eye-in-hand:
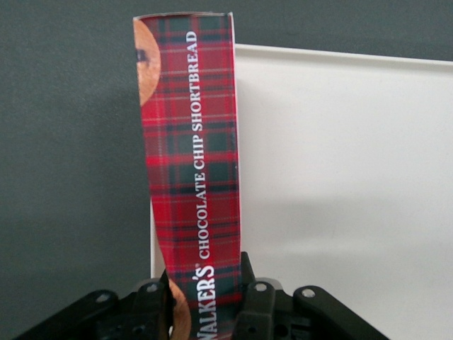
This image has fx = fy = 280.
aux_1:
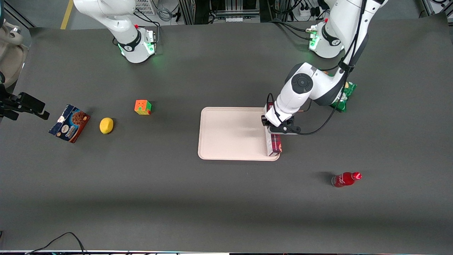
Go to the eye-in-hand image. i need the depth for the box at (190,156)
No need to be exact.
Estimated at 111 millimeters.
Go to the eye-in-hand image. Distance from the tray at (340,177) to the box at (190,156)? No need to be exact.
Roughly 164 millimeters.
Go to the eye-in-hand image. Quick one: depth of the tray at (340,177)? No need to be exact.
The depth is 232 millimeters.
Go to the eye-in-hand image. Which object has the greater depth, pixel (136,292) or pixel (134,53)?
Pixel (134,53) is further away.
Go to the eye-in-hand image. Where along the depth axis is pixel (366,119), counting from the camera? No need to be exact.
Roughly 231 millimeters.
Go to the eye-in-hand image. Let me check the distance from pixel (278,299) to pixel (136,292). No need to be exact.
About 59 millimeters.
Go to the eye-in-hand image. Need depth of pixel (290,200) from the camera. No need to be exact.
It's about 227 millimeters away.
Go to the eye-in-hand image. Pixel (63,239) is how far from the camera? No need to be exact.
Roughly 205 millimeters.
